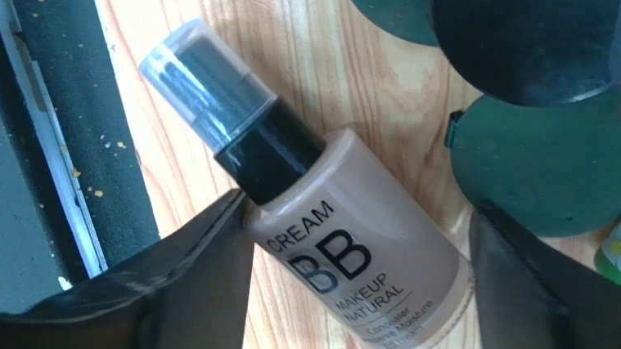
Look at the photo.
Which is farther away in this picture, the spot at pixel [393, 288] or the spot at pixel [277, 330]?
the spot at pixel [277, 330]
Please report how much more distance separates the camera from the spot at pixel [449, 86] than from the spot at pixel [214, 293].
about 0.024 m
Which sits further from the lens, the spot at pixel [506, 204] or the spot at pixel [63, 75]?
the spot at pixel [63, 75]
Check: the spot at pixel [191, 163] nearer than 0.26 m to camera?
yes
